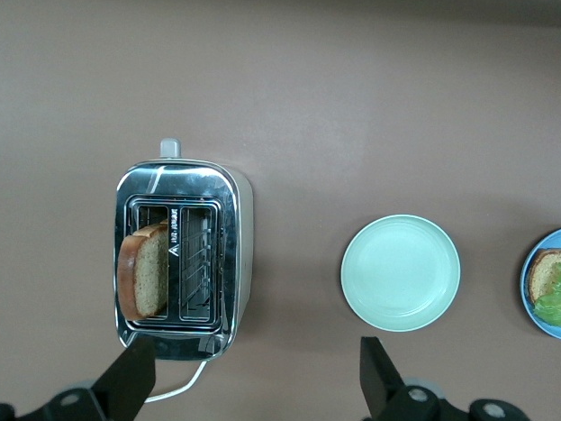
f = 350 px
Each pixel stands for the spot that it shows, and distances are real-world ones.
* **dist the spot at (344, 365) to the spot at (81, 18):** 29 in
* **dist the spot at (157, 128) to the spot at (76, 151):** 6 in
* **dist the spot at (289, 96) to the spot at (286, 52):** 3 in
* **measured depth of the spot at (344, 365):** 24 in
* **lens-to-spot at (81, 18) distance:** 23 in
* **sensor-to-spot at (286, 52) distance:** 23 in
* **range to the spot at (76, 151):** 23 in
